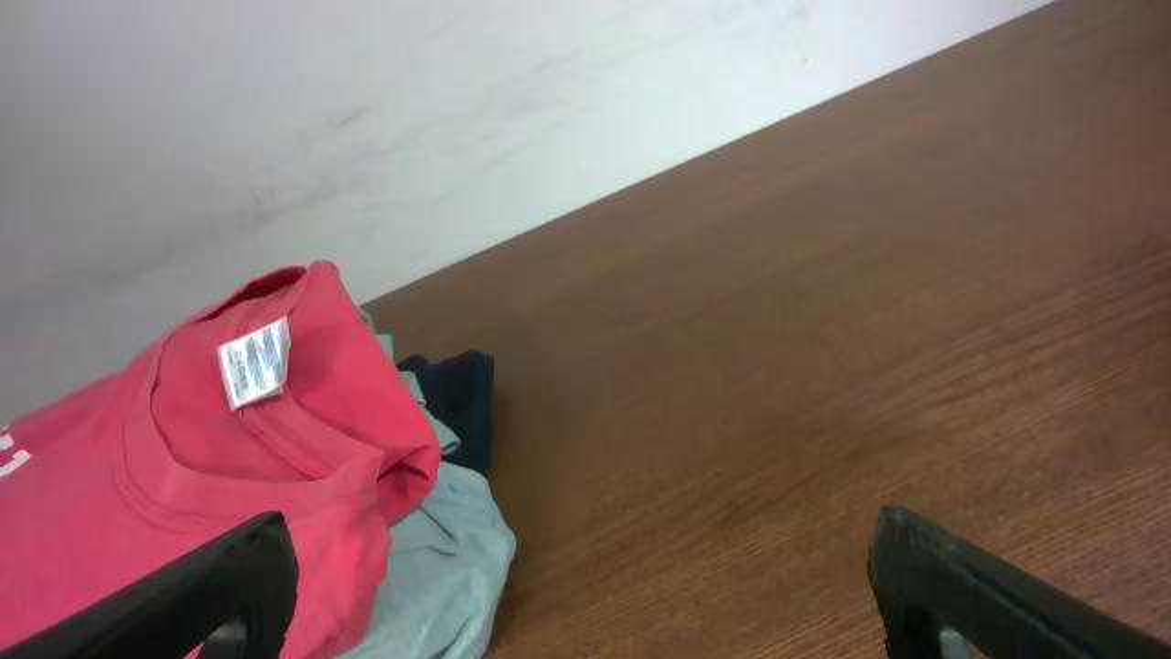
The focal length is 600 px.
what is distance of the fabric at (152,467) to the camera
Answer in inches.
9.3 in.
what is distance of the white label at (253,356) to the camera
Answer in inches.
10.7 in.
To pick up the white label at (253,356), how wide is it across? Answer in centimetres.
Best guess: 3.2 cm.
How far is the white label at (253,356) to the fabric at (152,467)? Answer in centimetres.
~6.0 cm
